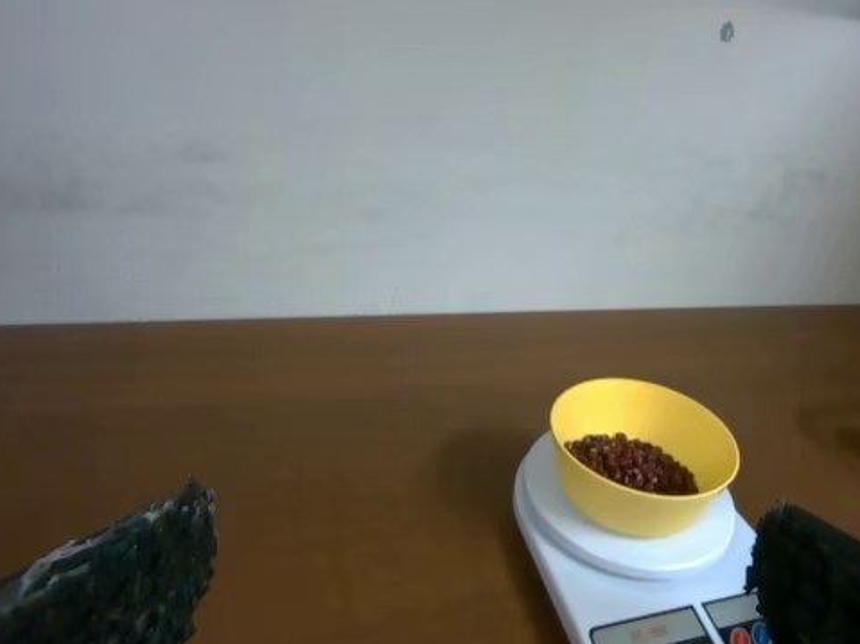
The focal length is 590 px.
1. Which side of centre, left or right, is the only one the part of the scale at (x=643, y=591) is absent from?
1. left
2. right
1. left
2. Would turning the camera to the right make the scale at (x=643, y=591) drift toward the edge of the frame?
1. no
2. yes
1. no
